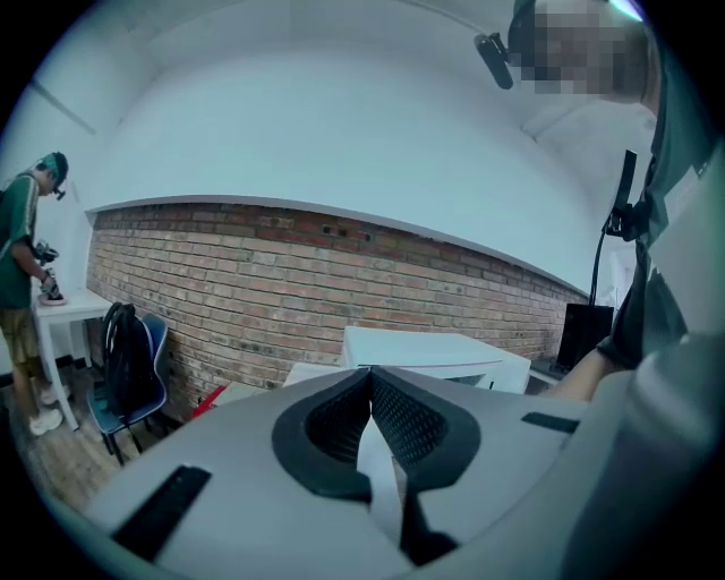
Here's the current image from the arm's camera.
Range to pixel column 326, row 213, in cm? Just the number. 70.6
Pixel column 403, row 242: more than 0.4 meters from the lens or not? yes
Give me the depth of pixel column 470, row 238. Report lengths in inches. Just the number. 29.7
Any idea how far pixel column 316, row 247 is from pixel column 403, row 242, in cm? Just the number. 42.8
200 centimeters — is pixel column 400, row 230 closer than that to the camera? yes
